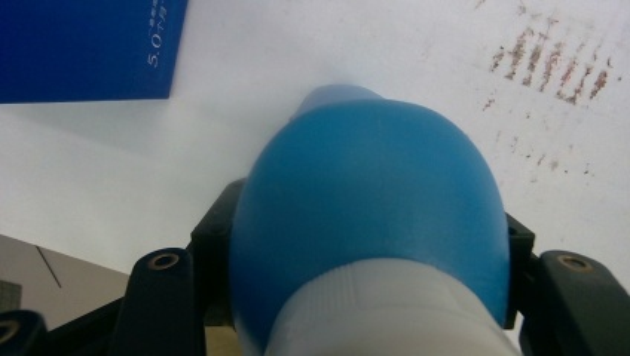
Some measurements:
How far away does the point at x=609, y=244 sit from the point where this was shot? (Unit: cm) Around 21.6 cm.
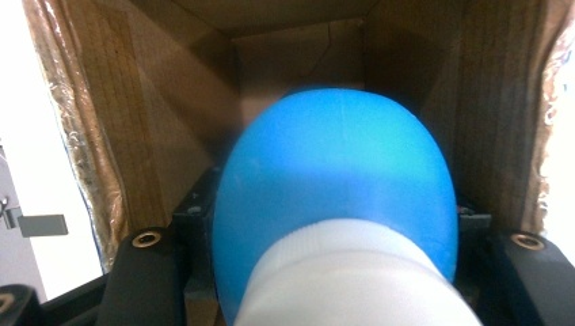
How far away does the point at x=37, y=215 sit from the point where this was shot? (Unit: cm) Around 28.2 cm.
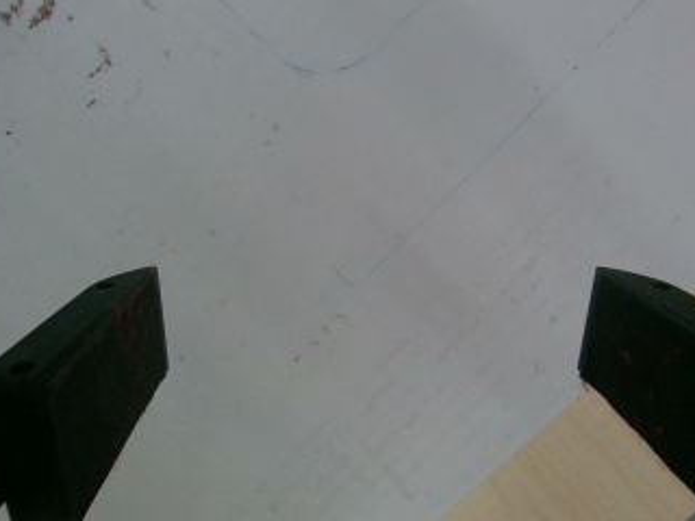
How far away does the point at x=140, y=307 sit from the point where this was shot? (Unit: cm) Around 8.5 cm.
